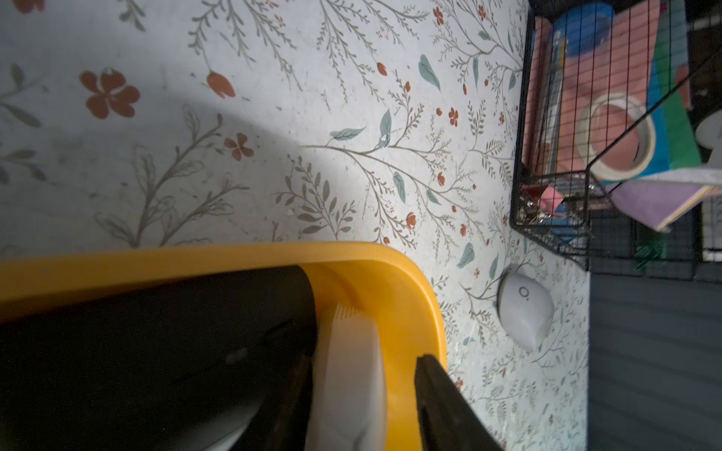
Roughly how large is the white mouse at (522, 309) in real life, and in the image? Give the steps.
Real size ~ 7.1 cm
Opposite edges: (499, 290), (549, 330)
Size in pixels = sqrt((549 - 499)**2 + (330 - 290)**2) = 64 px
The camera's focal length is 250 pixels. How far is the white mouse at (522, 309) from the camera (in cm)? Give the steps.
Distance from the camera = focal length * real size / size in pixels = 250 * 7.1 / 64 = 27.7 cm
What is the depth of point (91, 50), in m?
0.09
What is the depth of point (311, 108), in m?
0.14
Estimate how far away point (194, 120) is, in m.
0.11
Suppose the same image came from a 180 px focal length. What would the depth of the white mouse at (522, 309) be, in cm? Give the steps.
Distance from the camera = focal length * real size / size in pixels = 180 * 7.1 / 64 = 20.0 cm
